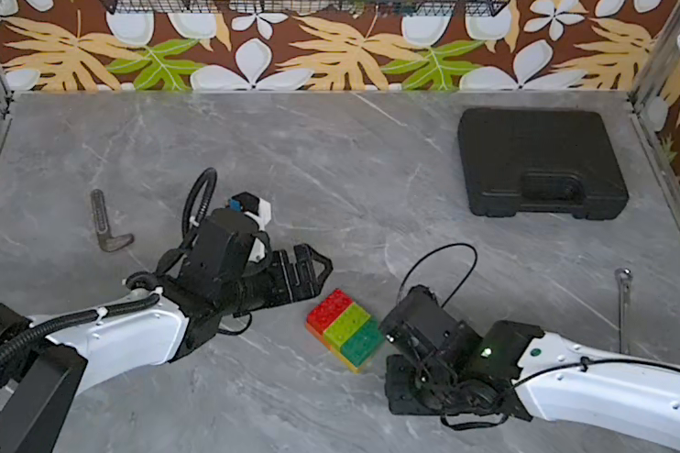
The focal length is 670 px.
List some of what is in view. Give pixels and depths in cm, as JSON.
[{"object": "black plastic tool case", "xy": [575, 168], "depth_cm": 104.8}, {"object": "grey metal tool", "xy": [108, 242], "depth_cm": 102.6}]
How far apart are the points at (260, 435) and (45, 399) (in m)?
0.46
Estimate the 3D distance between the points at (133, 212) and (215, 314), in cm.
40.8
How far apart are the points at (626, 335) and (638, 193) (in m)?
0.27
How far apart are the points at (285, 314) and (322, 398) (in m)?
0.13
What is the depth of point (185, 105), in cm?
122.0
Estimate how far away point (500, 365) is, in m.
0.61
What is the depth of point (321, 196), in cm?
109.7
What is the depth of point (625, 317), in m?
0.95
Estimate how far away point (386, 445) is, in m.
0.85
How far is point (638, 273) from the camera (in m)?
1.01
